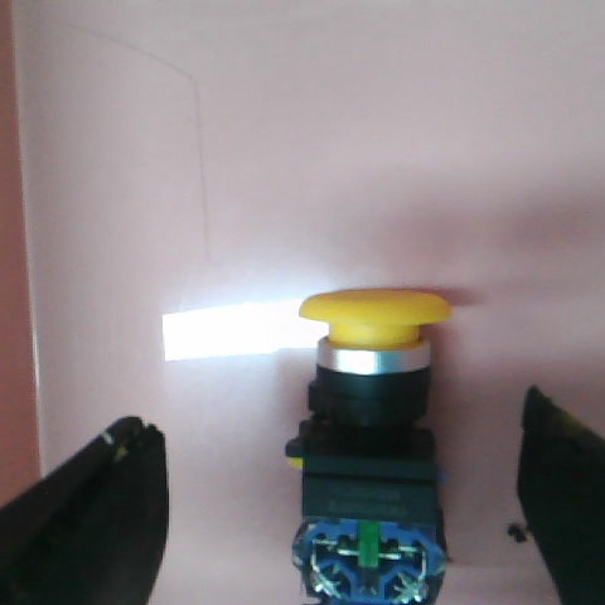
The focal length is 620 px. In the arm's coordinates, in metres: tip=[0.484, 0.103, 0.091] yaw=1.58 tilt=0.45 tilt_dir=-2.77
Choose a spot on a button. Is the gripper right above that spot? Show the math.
Button: pixel (368, 441)
Where the gripper would land: (366, 426)
Error right in the image ≈ 0.000 m
Error up in the image ≈ -0.004 m
Image right, in the arm's axes = (cos(yaw), sin(yaw)) = (cos(1.58), sin(1.58)) = (-0.009, 1.000)
Image up, in the arm's axes = (-sin(yaw), cos(yaw)) = (-1.000, -0.009)
Move = error right × image right + error up × image up = 0.000 × (-0.009, 1.000) + (-0.004) × (-1.000, -0.009) = (0.004, 0.000) m
Goal = tip + move = (0.484, 0.103) + (0.004, 0.000) = (0.488, 0.103) m
Distance to move = √(0.004² + 0.000²) = 0.004 m
Lined up (within 0.02 m)? 0.004 < 0.02, so yes
